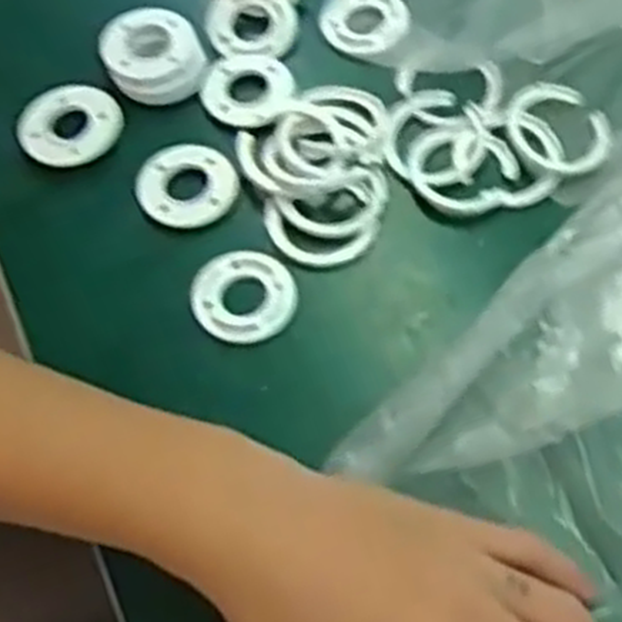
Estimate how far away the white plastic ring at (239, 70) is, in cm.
50.3
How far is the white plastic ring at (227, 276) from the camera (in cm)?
45.3
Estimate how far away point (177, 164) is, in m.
0.473
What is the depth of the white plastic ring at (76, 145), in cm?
48.6
